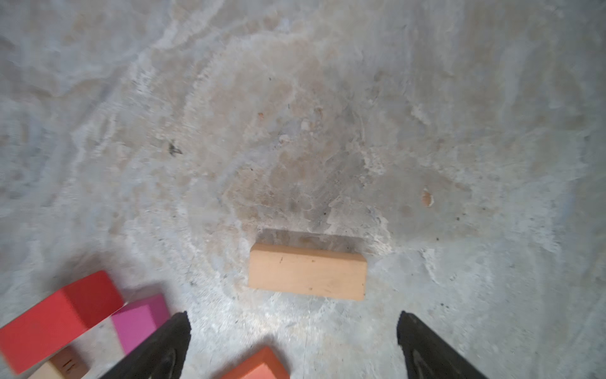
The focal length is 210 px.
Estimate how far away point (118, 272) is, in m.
0.16
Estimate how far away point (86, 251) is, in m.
0.16
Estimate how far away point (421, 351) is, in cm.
7.4
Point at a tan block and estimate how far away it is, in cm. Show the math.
Position in the image: (306, 271)
Edges: (249, 265), (365, 277)
Apparent size = √((365 − 249)² + (277 − 265)²) = 117 px
Real size ≈ 7.5 cm
Depth = focal length × real size / apparent size = 210 × 7.5 / 117 = 13.5 cm
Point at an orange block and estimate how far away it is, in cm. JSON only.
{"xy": [262, 366], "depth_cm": 14.3}
